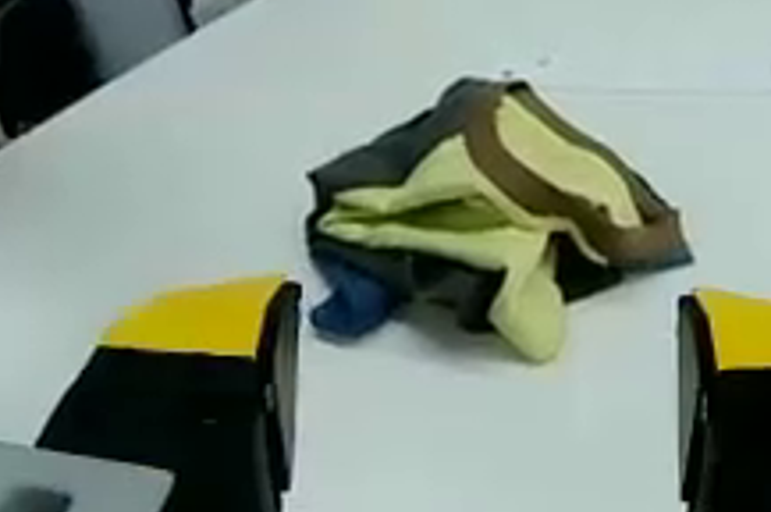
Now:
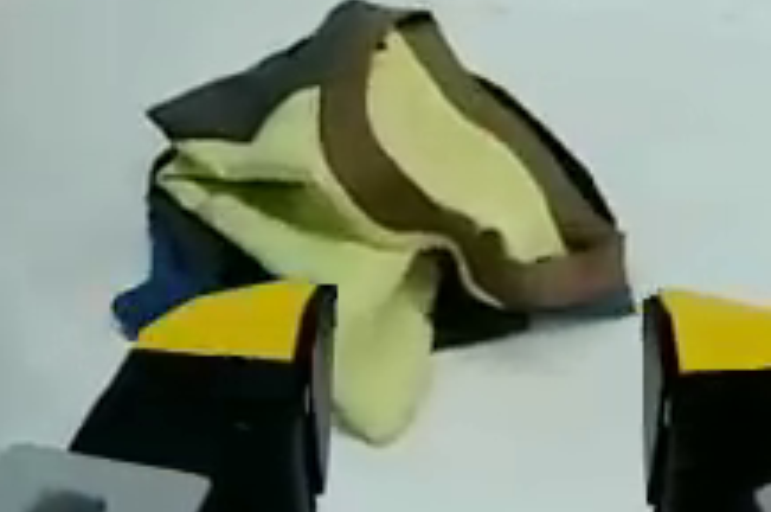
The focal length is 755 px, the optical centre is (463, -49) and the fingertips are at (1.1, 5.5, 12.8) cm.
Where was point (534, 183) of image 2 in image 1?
[618, 176]
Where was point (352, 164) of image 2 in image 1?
[504, 177]
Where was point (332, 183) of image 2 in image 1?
[493, 190]
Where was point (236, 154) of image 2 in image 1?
[395, 193]
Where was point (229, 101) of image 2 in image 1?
[373, 160]
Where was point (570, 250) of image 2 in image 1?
[644, 223]
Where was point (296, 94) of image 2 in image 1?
[440, 144]
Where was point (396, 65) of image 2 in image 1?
[513, 116]
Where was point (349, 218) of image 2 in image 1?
[508, 212]
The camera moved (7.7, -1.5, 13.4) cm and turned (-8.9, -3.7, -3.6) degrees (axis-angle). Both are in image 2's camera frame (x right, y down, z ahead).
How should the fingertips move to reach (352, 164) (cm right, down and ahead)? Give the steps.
Match in image 1: (504, 177)
Lens distortion: small
With the camera's turn undone = (504, 177) rotated by (8.9, 3.7, 3.6) degrees = (541, 58)
Shift in x = 541 - 352 = 189 px
Pixels from centre = 541 - 463 = 78 px
Depth = (focal length * move right - pixels from centre * move ahead) / shift = (755 * 7.7 - 78 * 13.4) / 189 = (5813.5 - 1045.2) / 189 = 4768.3 / 189 = 25.2 cm
Right of the camera ~ -3.8 cm
Down from the camera ~ 7.4 cm
From the fingertips = (right, down, depth) - fingertips = (-3.8, 7.4, 25.2) - (1.1, 5.5, 12.8) = (-4.9, 1.9, 12.4) cm
Between the fingers? no
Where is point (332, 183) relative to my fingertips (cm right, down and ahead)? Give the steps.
Match in image 1: (493, 190)
Lens distortion: small
With the camera's turn undone = (493, 190) rotated by (8.9, 3.7, 3.6) degrees = (529, 70)
Shift in x = 529 - 332 = 197 px
Pixels from centre = 529 - 463 = 66 px
Depth = (focal length * move right - pixels from centre * move ahead) / shift = (755 * 7.7 - 66 * 13.4) / 197 = (5813.5 - 884.4) / 197 = 4929.1 / 197 = 25.0 cm
Right of the camera ~ -4.5 cm
Down from the camera ~ 8.0 cm
From the fingertips = (right, down, depth) - fingertips = (-4.5, 8.0, 25.0) - (1.1, 5.5, 12.8) = (-5.6, 2.5, 12.2) cm
Between the fingers? no
